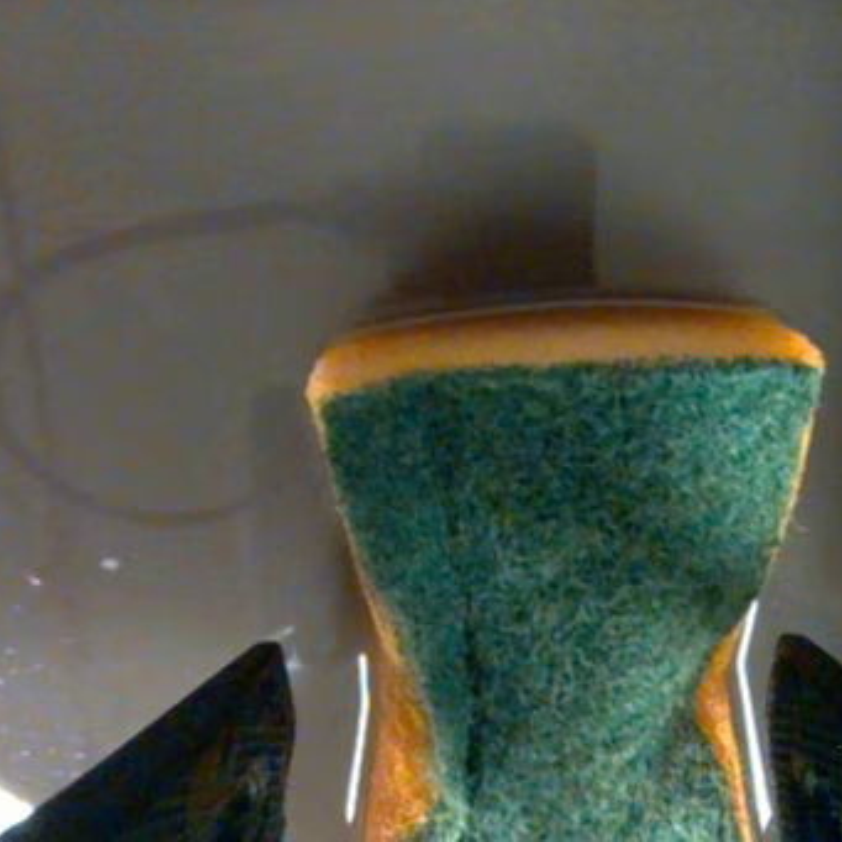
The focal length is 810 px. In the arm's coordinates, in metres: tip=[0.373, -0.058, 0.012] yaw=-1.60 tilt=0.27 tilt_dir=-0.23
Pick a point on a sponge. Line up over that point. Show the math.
Sponge: pixel (571, 546)
Going straight down, the gripper lands at: (529, 683)
Gap right in the picture ≈ 0.004 m
Gap up in the picture ≈ 0.019 m
Picture right, in the arm's axes = (cos(yaw), sin(yaw)) = (cos(-1.60), sin(-1.60)) = (-0.029, -1.000)
Picture up, in the arm's axes = (-sin(yaw), cos(yaw)) = (1.000, -0.029)
Move = gap right × picture right + gap up × picture up = 0.004 × (-0.029, -1.000) + 0.019 × (1.000, -0.029) = (0.019, -0.005) m
New position = tip + move = (0.373, -0.058) + (0.019, -0.005) = (0.392, -0.063) m
Distance to move = √(0.019² + (-0.005)²) = 0.01965 m
Lined up before moving (within 0.02 m)? 0.01965 < 0.02, so yes
